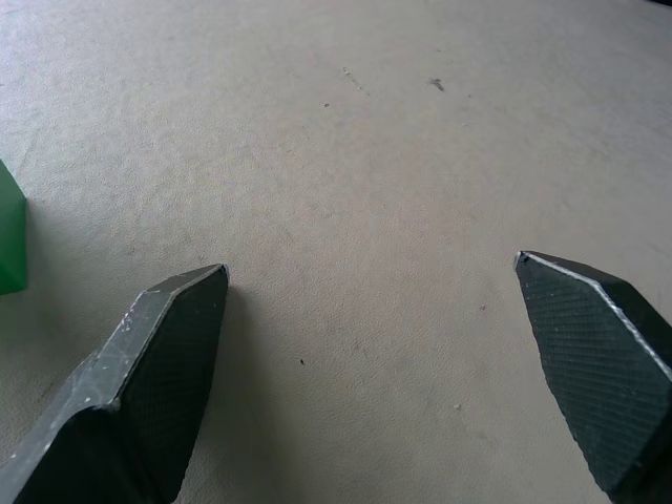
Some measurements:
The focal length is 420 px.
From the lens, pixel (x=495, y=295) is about 0.11m away.
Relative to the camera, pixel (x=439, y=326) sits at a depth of 0.10m.
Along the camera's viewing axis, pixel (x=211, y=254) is 0.11m out.
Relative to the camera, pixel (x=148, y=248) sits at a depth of 0.11m.
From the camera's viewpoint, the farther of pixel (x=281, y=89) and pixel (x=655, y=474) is pixel (x=281, y=89).
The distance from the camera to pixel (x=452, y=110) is 0.17m.
